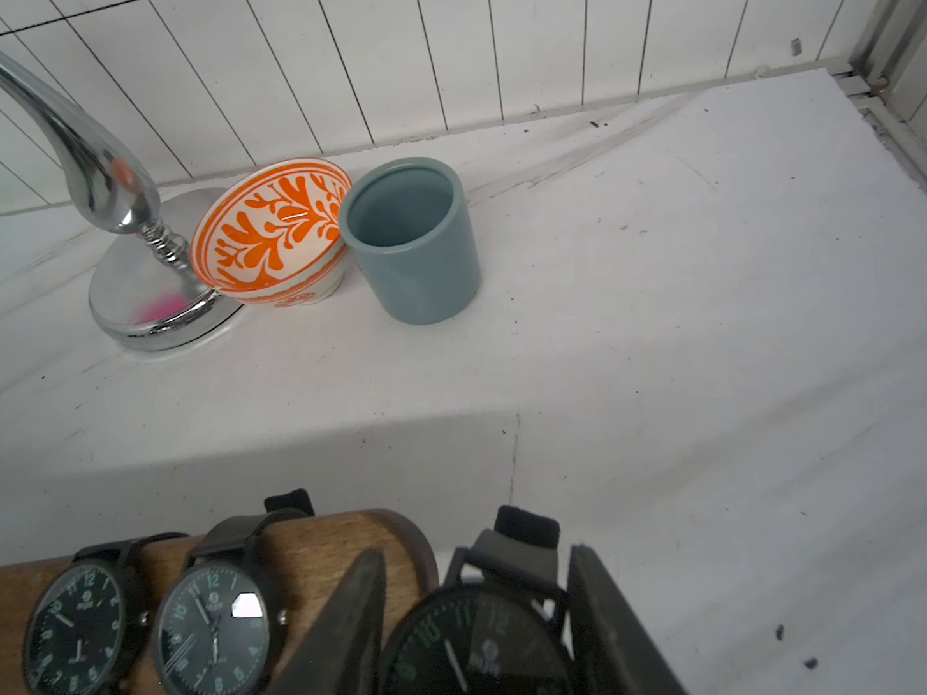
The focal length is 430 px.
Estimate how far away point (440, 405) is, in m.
0.262
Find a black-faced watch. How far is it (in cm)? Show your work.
Location: (218, 636)
Edge pixels: (174, 584), (282, 609)
Size in the image = √((282 − 174)² + (609 − 584)²) = 111 px
Physical size ≈ 3.7 cm
Distance = focal length × physical size / size in the image = 430 × 3.7 / 111 = 14.3 cm
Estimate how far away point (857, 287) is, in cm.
25.6
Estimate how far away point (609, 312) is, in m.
0.275
